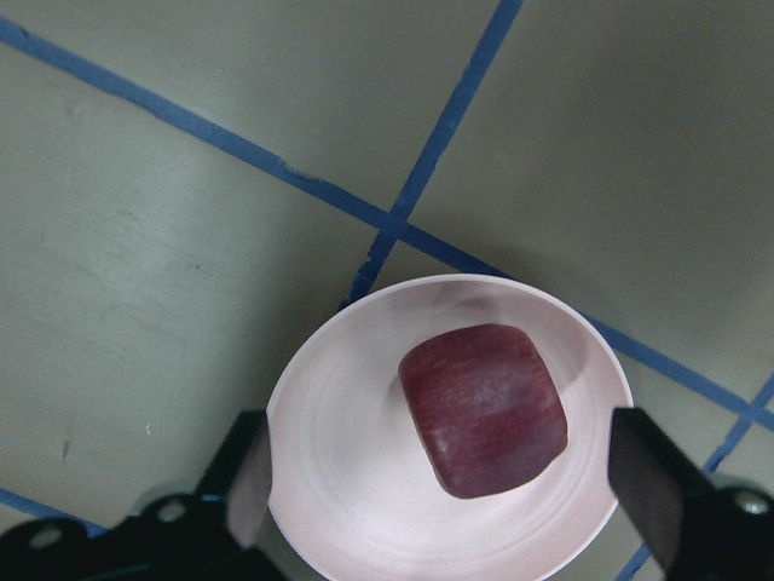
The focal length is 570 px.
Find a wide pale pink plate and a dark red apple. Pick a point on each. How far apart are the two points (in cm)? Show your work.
Wide pale pink plate: pixel (358, 502), depth ≈ 32.8 cm
Dark red apple: pixel (479, 390), depth ≈ 24.0 cm
Gap in the image plane ≈ 9.9 cm
Depth gap = 32.8 - 24.0 = 8.8 cm
Total distance = √(gap in the image plane² + depth gap²) = √(9.9² + 8.8²) = 13.2 cm
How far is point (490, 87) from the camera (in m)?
0.27
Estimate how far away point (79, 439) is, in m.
0.31
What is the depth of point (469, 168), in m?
0.28
